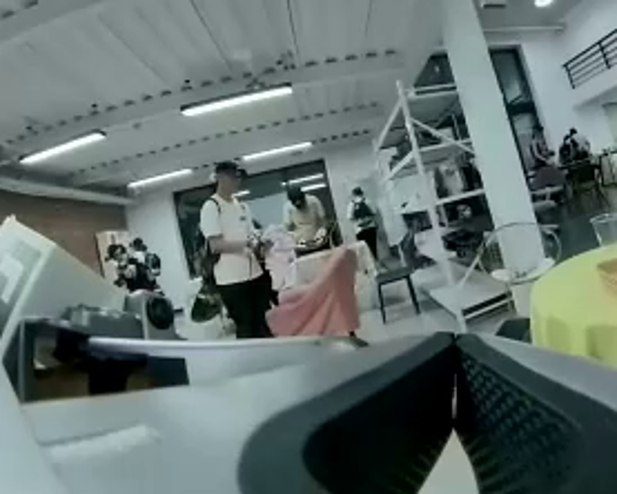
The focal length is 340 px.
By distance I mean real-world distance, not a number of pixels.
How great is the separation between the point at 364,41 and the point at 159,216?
13.742 feet

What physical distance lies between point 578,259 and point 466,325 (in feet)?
5.359

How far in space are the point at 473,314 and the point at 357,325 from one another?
882mm

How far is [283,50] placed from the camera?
3.209 metres

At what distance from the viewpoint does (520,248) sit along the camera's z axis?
79.63 inches

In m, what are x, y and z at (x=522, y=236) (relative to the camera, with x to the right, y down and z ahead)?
(1.424, -0.017, 1.998)

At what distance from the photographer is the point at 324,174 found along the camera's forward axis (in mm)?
5328

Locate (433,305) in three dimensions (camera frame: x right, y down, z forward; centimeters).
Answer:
(115.4, 60.8, 316.9)

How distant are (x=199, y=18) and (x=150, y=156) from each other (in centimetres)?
328.1

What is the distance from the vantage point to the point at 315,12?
2588 mm

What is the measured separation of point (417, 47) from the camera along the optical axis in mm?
3006

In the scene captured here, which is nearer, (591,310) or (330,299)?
(591,310)

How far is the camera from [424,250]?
285.3cm

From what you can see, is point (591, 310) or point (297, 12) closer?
point (591, 310)

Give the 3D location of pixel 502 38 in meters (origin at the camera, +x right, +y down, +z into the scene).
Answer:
(3.829, -4.458, 5.434)

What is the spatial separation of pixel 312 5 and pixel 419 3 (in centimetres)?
99.5

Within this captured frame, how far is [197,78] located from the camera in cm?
356.9

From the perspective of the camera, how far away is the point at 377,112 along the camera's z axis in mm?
4795

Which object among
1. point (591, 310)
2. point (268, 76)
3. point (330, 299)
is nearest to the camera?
point (591, 310)

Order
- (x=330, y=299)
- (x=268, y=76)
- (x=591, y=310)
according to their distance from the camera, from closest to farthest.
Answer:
1. (x=591, y=310)
2. (x=330, y=299)
3. (x=268, y=76)

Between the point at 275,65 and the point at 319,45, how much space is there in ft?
1.878

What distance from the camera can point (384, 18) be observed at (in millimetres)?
2750
